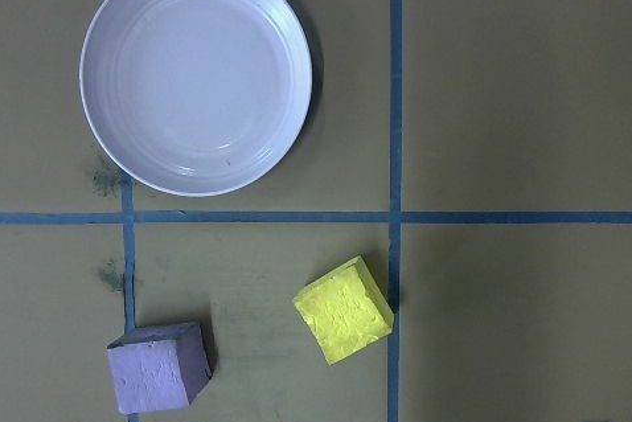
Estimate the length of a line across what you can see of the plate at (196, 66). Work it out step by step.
Physical size ≈ 19.7 cm
Opposite edges: (79, 76), (311, 76)
Size in the image = 311 - 79 = 232 px
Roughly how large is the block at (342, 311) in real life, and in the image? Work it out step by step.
Physical size ≈ 6.6 cm
Opposite edges: (310, 330), (380, 290)
Size in the image = √((380 - 310)² + (330 - 290)²) = 81 px
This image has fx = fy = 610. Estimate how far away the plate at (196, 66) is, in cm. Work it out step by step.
Depth = focal length · physical size / size in the image = 610 · 19.7 / 232 = 51.8 cm
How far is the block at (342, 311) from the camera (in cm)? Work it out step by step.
Depth = focal length · physical size / size in the image = 610 · 6.6 / 81 = 49.7 cm
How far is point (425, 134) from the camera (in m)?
0.529
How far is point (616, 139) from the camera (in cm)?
51.8
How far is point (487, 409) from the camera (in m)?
0.545
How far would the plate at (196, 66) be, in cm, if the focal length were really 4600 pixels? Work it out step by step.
Depth = focal length · physical size / size in the image = 4600 · 19.7 / 232 = 390.6 cm
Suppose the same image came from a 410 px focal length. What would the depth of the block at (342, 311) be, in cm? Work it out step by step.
Depth = focal length · physical size / size in the image = 410 · 6.6 / 81 = 33.4 cm
